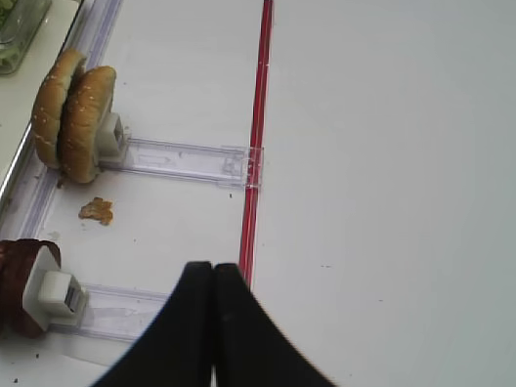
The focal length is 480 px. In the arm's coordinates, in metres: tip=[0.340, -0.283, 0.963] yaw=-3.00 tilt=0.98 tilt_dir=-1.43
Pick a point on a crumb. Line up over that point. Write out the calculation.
Crumb: at (96, 210)
Spot straight below the gripper: (210, 382)
Gap right in the picture: about -0.072 m
Gap up in the picture: about 0.099 m
Picture right, in the arm's axes = (cos(yaw), sin(yaw)) = (cos(-3.00), sin(-3.00)) = (-0.990, -0.141)
Picture up, in the arm's axes = (-sin(yaw), cos(yaw)) = (0.141, -0.990)
Move = gap right * picture right + gap up * picture up = -0.072 * (-0.990, -0.141) + 0.099 * (0.141, -0.990) = (0.085, -0.088) m
Goal = tip + move = (0.340, -0.283) + (0.085, -0.088) = (0.425, -0.371) m
Length of the move = sqrt(0.085^2 + (-0.088)^2) = 0.122 m
Lined up before the move (within 0.02 m)? 0.122 >= 0.02, so no
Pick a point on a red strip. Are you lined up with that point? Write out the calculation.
Red strip: at (255, 134)
Spot straight below the gripper: (210, 382)
Gap right in the picture: about 0.032 m
Gap up in the picture: about 0.163 m
Picture right, in the arm's axes = (cos(yaw), sin(yaw)) = (cos(-3.00), sin(-3.00)) = (-0.990, -0.141)
Picture up, in the arm's axes = (-sin(yaw), cos(yaw)) = (0.141, -0.990)
Move = gap right * picture right + gap up * picture up = 0.032 * (-0.990, -0.141) + 0.163 * (0.141, -0.990) = (-0.009, -0.166) m
Goal = tip + move = (0.340, -0.283) + (-0.009, -0.166) = (0.331, -0.449) m
Length of the move = sqrt((-0.009)^2 + (-0.166)^2) = 0.166 m
Lined up (within 0.02 m)? 0.166 >= 0.02, so no
